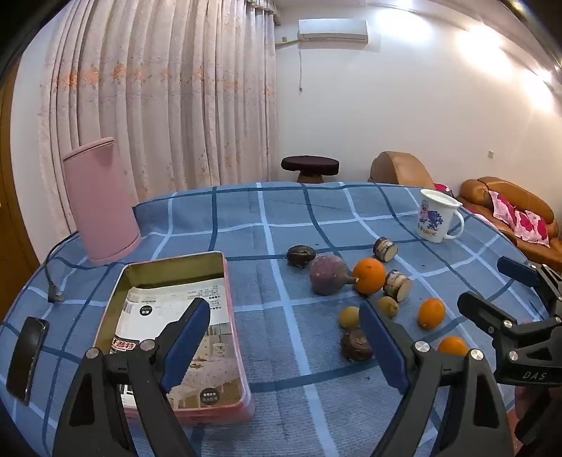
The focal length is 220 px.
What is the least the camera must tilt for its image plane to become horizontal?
about 62 deg
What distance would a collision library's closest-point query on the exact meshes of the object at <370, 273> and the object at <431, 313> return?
about 5.9 cm
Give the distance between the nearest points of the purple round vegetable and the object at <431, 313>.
about 8.8 cm
